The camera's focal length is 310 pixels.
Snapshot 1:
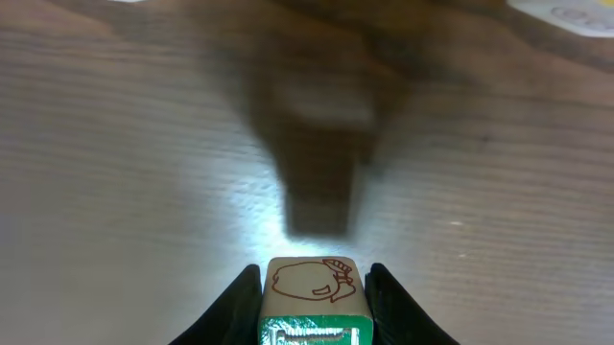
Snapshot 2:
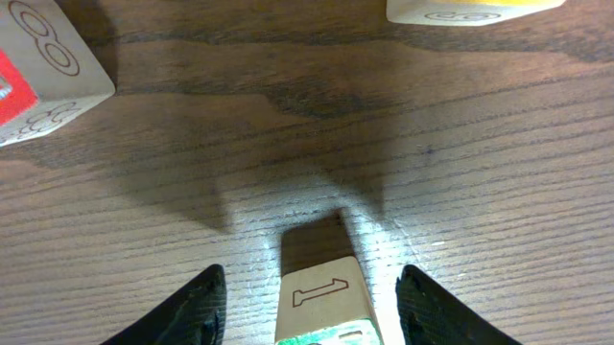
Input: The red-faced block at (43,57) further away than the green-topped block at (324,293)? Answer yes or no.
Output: no
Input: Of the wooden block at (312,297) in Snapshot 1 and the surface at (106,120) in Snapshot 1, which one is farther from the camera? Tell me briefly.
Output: Farther: the surface at (106,120) in Snapshot 1
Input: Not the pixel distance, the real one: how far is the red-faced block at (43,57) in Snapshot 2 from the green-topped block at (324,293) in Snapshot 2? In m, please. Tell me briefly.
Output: The distance is about 0.097 m.
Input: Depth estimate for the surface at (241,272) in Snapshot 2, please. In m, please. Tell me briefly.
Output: Maybe 0.116 m.
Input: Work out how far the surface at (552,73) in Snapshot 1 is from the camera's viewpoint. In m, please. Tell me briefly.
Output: Close to 0.099 m.
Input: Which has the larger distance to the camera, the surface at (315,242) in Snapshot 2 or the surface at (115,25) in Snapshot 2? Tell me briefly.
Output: I think the surface at (315,242) in Snapshot 2.
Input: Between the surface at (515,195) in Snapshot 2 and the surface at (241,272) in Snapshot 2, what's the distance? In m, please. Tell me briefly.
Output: Best guess: 0.103 m.
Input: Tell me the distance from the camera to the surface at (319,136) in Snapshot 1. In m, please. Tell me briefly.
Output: Maybe 0.111 m.
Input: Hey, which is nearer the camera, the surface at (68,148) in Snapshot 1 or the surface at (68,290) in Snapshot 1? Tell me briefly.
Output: It's the surface at (68,148) in Snapshot 1.
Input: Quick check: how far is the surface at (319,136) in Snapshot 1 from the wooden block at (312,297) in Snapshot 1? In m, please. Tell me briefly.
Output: approx 0.055 m
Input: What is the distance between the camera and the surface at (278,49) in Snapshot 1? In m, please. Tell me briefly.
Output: About 0.099 m.
